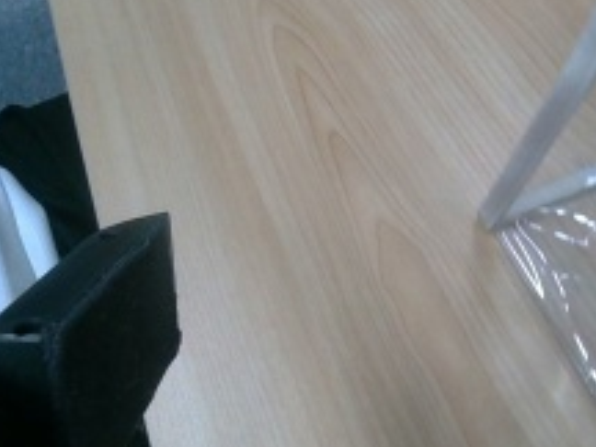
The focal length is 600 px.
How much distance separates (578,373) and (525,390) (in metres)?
0.023

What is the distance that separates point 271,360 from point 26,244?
157mm

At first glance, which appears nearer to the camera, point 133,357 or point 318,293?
point 133,357

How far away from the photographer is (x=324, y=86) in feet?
1.087

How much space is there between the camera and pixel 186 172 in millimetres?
314

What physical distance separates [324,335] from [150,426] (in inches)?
3.16

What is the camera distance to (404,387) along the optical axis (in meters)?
0.244

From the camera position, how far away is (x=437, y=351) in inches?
9.80

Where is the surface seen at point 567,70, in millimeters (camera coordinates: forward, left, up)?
(187, -87, 50)

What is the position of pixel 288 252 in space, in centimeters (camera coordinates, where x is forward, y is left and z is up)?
(28.2, 0.4, -1.4)

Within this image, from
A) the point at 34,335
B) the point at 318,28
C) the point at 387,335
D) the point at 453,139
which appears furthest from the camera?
the point at 318,28

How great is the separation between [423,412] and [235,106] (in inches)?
7.45

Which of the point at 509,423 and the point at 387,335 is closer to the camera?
the point at 509,423

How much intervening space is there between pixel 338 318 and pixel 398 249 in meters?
0.043

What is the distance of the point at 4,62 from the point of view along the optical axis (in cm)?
126.7

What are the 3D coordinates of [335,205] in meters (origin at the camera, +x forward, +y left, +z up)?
(0.292, -0.019, 0.009)

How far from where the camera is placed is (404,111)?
315 millimetres

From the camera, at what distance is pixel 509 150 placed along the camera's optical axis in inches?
11.57

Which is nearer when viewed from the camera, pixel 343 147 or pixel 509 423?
pixel 509 423

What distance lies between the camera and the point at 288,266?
10.99 inches

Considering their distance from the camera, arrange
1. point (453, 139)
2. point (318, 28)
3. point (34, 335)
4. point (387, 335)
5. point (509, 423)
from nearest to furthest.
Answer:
point (34, 335), point (509, 423), point (387, 335), point (453, 139), point (318, 28)

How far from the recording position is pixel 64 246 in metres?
0.339

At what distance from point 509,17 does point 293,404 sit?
0.814 feet
